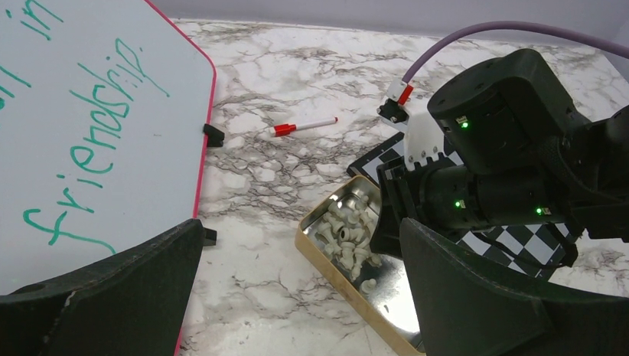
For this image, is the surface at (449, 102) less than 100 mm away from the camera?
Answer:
No.
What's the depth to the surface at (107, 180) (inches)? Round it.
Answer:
12 in.
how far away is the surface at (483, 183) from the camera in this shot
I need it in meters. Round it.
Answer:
0.25 m.
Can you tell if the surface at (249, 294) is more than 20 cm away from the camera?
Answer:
Yes.
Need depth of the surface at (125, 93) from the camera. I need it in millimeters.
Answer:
354 mm.
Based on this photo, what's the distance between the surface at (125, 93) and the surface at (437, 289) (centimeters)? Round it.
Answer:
37 cm.
